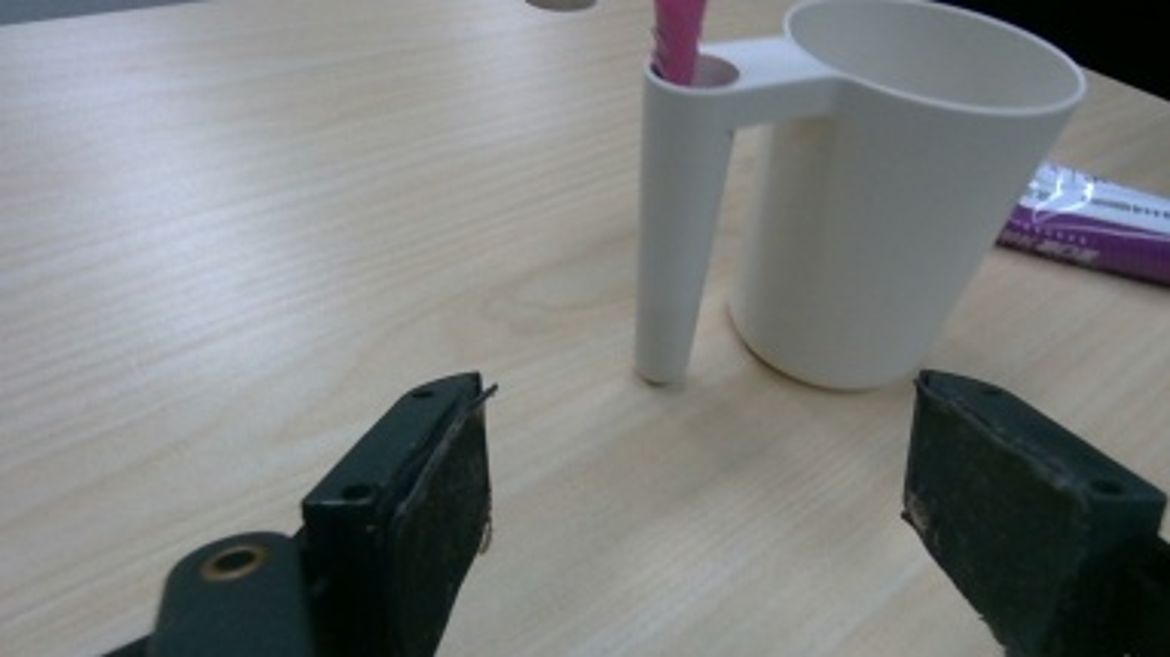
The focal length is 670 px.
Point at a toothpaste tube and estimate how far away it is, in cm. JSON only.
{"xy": [1092, 221], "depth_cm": 26.7}
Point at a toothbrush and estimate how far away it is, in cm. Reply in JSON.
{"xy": [676, 32], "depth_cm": 13.5}
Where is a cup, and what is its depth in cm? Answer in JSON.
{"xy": [914, 99], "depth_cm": 14.5}
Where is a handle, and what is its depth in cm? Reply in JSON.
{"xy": [771, 84], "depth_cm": 14.3}
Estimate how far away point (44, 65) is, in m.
0.324
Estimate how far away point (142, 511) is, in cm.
16.6
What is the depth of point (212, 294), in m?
0.222
